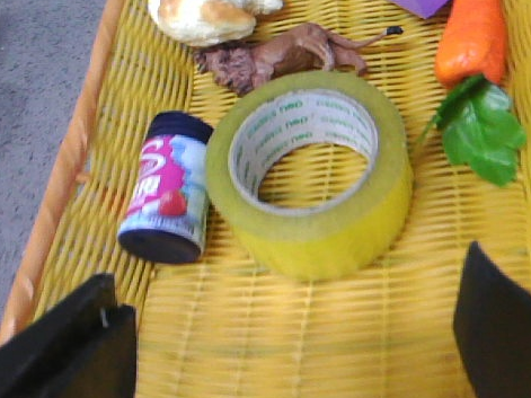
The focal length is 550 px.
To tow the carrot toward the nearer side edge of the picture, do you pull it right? yes
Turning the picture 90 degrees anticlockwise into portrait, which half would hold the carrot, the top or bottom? top
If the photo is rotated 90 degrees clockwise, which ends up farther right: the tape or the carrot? the carrot
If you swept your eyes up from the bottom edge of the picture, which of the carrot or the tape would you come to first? the tape
